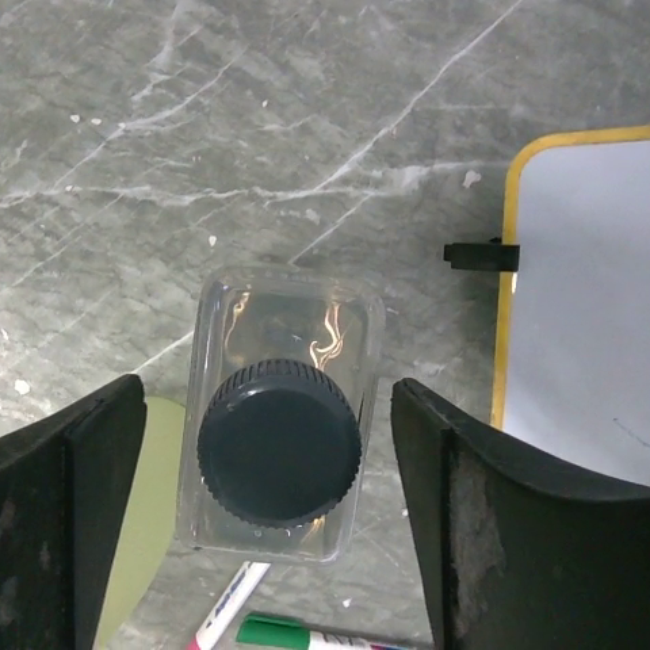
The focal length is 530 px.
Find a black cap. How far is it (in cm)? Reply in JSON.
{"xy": [279, 446], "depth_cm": 11.1}
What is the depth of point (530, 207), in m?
0.25
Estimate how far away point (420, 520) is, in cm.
12.1
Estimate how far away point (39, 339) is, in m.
0.29
